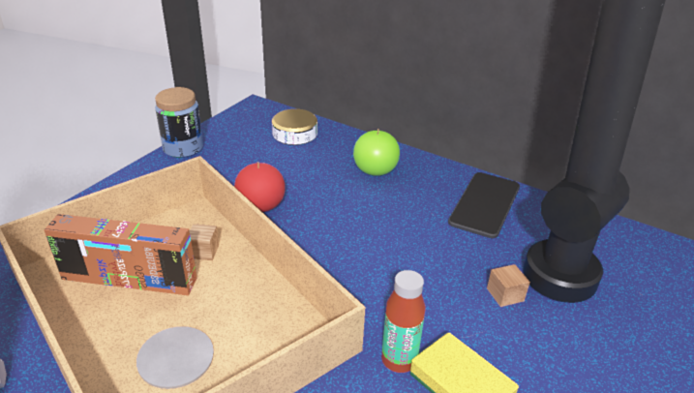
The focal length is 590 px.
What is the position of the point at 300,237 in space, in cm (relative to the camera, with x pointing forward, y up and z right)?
(88.4, -6.2, -7.0)

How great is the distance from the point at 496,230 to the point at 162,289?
489 mm

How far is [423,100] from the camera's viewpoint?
111.1 cm

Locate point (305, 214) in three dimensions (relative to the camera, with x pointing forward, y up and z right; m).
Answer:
(0.930, -0.028, -0.066)

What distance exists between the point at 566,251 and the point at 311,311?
335 mm

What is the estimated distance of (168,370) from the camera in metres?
0.672

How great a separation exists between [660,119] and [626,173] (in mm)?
105

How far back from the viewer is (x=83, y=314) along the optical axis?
2.435 ft

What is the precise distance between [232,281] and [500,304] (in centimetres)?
35.7

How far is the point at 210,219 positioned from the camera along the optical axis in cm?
90.8

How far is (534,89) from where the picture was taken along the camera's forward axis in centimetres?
98.7

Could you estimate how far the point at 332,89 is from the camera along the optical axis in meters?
1.216

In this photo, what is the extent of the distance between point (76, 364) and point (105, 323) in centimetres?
6.4

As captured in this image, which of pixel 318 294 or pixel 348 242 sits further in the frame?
pixel 348 242

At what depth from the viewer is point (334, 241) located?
879 millimetres

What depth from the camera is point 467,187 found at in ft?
3.246

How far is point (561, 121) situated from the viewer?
988 mm

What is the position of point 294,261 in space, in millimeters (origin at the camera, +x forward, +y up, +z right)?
(765, -85, -68)

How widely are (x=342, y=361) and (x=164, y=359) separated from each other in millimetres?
209
